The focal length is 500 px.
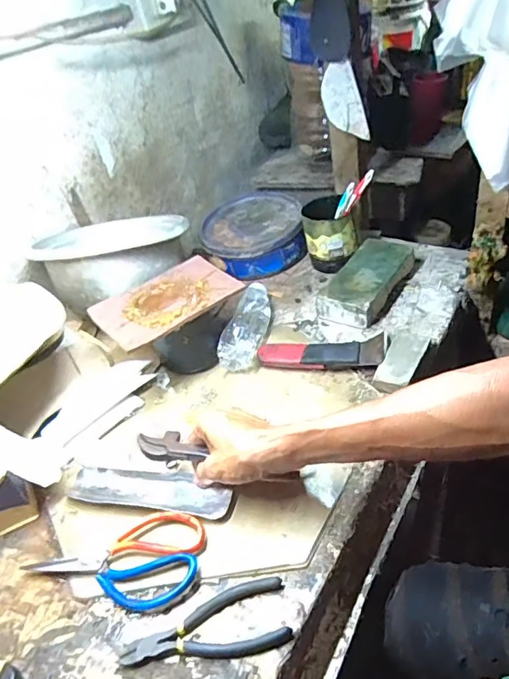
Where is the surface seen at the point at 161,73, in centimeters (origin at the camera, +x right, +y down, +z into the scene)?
(-14.9, -46.2, 105.0)

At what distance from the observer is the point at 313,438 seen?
1.494 feet

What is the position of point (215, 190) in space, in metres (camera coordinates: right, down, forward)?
(-0.069, -0.313, 1.226)

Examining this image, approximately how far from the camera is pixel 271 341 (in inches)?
30.15

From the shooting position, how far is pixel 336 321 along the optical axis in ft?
2.485

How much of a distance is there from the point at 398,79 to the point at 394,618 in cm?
109.4

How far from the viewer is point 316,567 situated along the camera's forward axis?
46.8 centimetres

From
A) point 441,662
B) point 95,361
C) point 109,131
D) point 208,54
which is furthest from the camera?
point 208,54

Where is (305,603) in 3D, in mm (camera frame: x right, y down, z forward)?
(49, 252, 441)

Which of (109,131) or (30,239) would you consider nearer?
(30,239)

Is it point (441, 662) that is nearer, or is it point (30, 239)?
point (441, 662)

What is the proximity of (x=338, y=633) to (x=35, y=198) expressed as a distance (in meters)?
0.775

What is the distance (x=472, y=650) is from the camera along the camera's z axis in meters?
0.417

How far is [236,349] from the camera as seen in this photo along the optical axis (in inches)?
28.34

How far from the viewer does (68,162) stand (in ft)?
3.081

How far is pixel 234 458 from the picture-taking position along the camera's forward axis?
491 millimetres

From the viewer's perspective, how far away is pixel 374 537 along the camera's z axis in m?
0.528

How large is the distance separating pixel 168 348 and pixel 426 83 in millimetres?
893

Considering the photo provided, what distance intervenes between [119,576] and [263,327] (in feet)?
1.345

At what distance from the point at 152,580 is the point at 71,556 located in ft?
0.319

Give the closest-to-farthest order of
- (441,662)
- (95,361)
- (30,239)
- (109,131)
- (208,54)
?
1. (441,662)
2. (95,361)
3. (30,239)
4. (109,131)
5. (208,54)

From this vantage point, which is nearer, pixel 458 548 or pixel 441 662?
pixel 441 662

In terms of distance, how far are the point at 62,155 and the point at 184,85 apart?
1.019 feet
